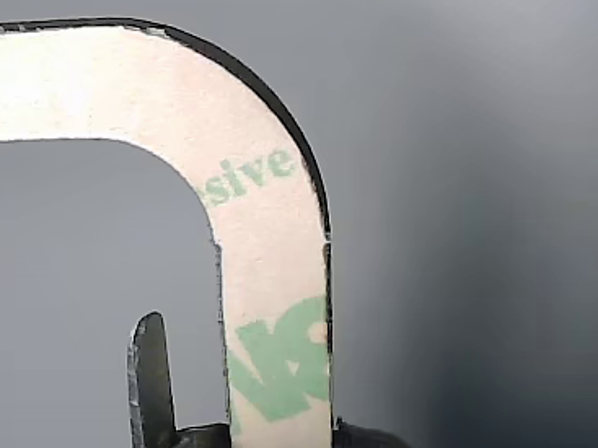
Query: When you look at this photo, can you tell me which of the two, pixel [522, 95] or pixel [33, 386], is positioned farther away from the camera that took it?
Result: pixel [33, 386]
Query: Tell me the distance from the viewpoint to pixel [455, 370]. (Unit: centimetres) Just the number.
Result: 17.0
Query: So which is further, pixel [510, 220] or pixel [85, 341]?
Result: pixel [85, 341]
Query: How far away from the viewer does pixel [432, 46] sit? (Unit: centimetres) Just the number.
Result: 15.5
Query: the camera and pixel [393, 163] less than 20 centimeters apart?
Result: Yes
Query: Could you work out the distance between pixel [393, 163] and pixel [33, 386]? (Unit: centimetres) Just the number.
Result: 7.8
